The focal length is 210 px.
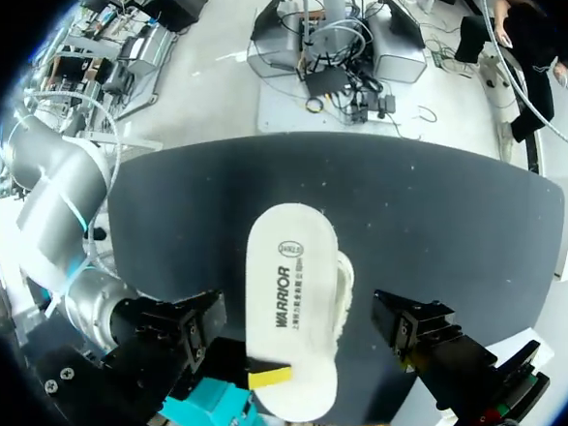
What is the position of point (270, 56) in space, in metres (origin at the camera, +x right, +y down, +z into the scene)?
(-0.075, -0.685, 0.702)

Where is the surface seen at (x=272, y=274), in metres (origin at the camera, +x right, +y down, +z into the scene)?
(-0.009, 0.044, 0.143)

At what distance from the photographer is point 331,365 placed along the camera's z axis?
136 mm

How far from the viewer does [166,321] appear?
0.067 meters

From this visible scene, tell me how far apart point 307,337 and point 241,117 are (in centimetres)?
114.5

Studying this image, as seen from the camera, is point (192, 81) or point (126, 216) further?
point (192, 81)

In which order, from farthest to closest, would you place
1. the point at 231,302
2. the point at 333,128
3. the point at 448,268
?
the point at 333,128
the point at 231,302
the point at 448,268

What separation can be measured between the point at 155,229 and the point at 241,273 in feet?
0.681

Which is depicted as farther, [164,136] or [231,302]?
[164,136]

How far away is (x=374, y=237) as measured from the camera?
25.1cm

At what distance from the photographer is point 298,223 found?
138 mm

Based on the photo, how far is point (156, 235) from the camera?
1.161ft

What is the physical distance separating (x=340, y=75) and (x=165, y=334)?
1.057 m

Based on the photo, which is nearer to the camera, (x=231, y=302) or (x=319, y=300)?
(x=319, y=300)

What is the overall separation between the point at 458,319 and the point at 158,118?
1863mm

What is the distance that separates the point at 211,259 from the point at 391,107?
2.943ft

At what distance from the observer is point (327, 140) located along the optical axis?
10.02 inches

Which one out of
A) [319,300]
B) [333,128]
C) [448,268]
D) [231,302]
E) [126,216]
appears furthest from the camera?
[333,128]

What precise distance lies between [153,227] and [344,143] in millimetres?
378

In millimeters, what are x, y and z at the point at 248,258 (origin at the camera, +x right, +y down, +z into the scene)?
(-26, 32, 144)

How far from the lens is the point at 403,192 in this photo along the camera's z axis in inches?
9.23

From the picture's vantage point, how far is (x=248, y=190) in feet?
0.951

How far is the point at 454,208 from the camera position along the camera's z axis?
0.704ft
